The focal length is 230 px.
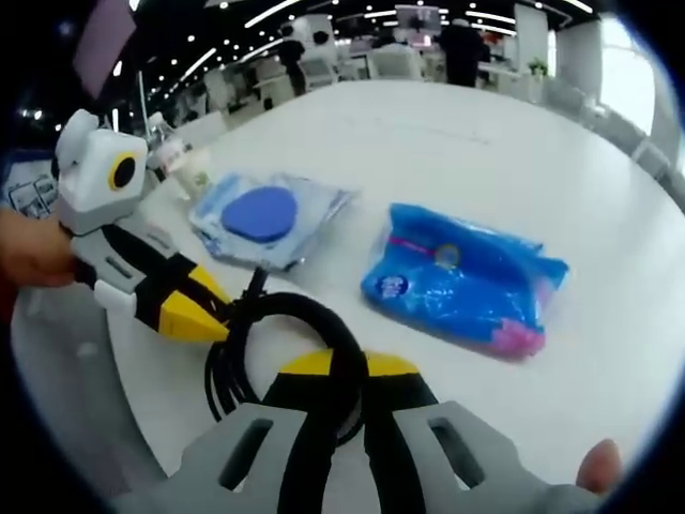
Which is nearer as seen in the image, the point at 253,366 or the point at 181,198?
the point at 253,366

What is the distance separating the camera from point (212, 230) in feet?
0.771

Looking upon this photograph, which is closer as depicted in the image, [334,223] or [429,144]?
[334,223]

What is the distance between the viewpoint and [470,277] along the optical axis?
0.433 ft

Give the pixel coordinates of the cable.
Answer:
[291,304]

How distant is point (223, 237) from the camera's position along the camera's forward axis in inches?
9.00

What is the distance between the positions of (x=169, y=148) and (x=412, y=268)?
1.322 ft

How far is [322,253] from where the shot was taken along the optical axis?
0.633 feet

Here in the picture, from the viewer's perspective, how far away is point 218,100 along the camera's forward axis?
3.321 meters

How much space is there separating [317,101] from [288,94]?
3917 millimetres

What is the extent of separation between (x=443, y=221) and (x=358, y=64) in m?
3.793

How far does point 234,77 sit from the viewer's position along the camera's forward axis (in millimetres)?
3203

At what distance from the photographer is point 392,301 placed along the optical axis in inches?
5.56

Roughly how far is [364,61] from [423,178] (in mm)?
3634

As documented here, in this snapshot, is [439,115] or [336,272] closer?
[336,272]

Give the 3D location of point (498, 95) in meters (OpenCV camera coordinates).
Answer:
(0.562, -0.585, 0.551)

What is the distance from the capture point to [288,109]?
0.633m

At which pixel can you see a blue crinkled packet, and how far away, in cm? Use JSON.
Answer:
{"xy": [462, 281], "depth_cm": 13.2}

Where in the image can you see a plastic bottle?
[184,161]

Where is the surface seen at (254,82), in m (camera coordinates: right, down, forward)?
(-1.917, -3.503, 3.427)
